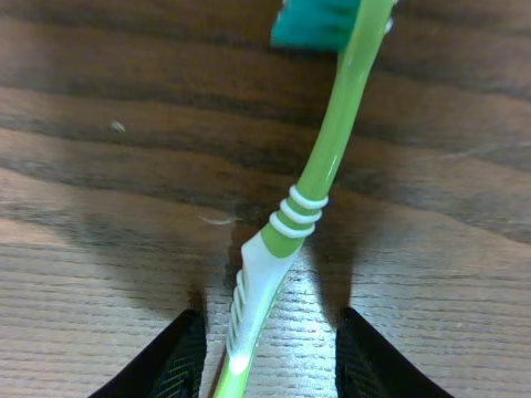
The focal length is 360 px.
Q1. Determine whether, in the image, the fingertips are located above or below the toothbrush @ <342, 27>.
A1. In the image, the fingertips are below the toothbrush @ <342, 27>.

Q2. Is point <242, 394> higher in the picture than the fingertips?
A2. No.

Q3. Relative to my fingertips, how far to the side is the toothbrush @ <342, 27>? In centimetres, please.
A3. Around 1.6 centimetres right.

